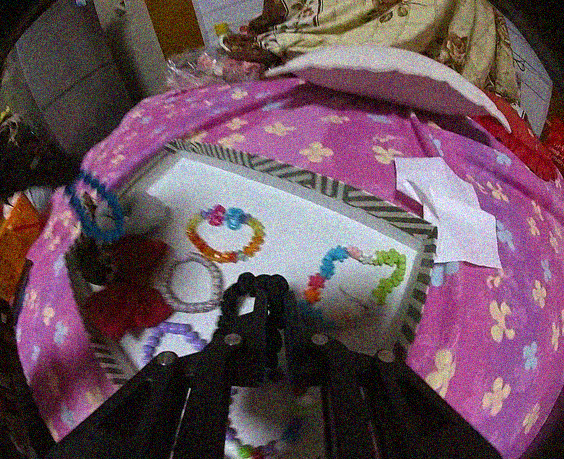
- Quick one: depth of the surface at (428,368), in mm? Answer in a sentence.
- The surface at (428,368) appears at a camera distance of 101 millimetres.
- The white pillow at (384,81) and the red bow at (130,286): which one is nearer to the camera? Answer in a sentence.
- Between the white pillow at (384,81) and the red bow at (130,286), the one closer to the camera is the red bow.
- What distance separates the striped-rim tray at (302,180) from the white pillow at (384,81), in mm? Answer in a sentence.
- Going straight from the striped-rim tray at (302,180) to the white pillow at (384,81) covers 242 millimetres.
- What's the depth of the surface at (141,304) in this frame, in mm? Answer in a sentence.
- In this image, the depth of the surface at (141,304) is roughly 150 millimetres.
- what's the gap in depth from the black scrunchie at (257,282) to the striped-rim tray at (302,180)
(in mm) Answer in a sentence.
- Along the depth axis, the striped-rim tray at (302,180) lies beyond the black scrunchie at (257,282) by 44 millimetres.
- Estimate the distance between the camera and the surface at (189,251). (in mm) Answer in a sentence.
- From the look of it, the surface at (189,251) is 191 millimetres from the camera.
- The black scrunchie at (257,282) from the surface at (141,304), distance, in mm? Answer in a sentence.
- The straight-line distance between the black scrunchie at (257,282) and the surface at (141,304) is 103 millimetres.
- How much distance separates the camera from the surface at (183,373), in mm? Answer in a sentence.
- Relative to the camera, the surface at (183,373) sits at a depth of 64 millimetres.
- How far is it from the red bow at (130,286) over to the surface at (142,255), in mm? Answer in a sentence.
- distance from the red bow at (130,286) to the surface at (142,255) is roughly 34 millimetres
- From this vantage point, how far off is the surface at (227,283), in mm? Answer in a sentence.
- The depth of the surface at (227,283) is 168 millimetres.
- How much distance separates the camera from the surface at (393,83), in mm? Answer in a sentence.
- Measured from the camera, the surface at (393,83) is 226 millimetres away.
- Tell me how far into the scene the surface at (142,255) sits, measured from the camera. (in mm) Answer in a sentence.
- In this image, the depth of the surface at (142,255) is roughly 178 millimetres.
